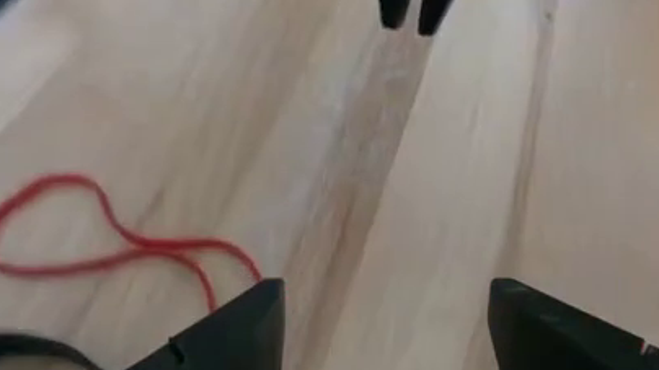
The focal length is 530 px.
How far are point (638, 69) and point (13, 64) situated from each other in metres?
0.255

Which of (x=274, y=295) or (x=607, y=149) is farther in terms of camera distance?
(x=607, y=149)

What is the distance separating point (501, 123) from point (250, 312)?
0.144m

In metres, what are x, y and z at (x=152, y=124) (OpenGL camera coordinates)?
(-0.066, 0.022, -0.198)

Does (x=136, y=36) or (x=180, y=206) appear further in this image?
(x=136, y=36)

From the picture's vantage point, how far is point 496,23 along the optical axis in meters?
0.234

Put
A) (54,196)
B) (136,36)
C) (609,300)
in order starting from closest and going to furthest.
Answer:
(609,300)
(54,196)
(136,36)

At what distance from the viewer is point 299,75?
0.214 meters

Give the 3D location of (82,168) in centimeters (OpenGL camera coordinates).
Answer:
(-8.6, 0.6, -18.6)

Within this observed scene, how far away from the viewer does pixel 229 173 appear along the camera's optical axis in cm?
18.5

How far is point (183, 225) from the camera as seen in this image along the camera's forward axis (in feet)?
0.565

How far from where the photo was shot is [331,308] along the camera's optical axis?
0.156m

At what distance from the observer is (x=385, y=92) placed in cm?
20.9

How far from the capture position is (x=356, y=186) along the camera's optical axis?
182 mm

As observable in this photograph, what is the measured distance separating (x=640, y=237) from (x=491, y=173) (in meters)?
0.051

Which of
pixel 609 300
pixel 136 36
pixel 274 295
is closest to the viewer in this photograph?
pixel 274 295

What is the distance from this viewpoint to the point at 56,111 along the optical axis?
0.202 metres

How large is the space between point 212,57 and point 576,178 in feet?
0.484

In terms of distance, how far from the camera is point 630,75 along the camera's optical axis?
0.215 m

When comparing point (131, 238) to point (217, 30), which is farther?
point (217, 30)

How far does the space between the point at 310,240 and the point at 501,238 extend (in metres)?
0.062

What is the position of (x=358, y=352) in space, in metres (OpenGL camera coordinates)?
(0.008, -0.047, -0.148)

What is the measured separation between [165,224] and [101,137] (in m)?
0.047
